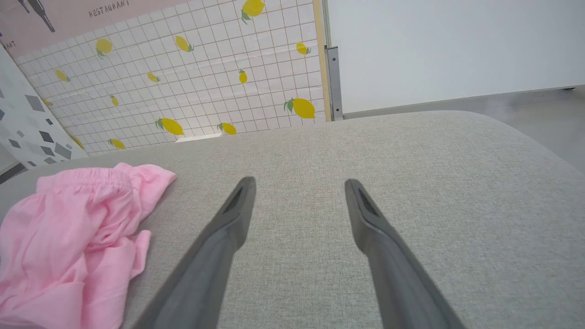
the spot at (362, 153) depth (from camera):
11.2 in.
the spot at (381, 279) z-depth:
2.7 in.
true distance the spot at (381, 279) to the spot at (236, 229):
2.0 in.
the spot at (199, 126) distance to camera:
35.7 in.
